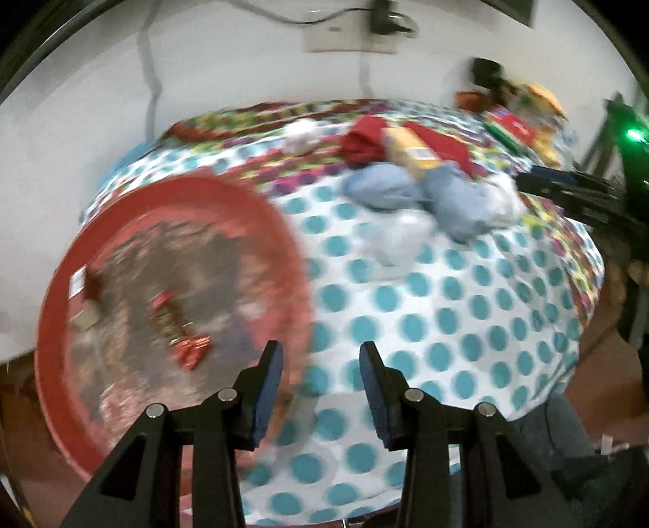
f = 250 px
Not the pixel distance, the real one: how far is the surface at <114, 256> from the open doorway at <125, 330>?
The camera can't see the open doorway from here.
Looking at this photo, what's the depth of the red foil wrapper?
Approximately 0.172 m.
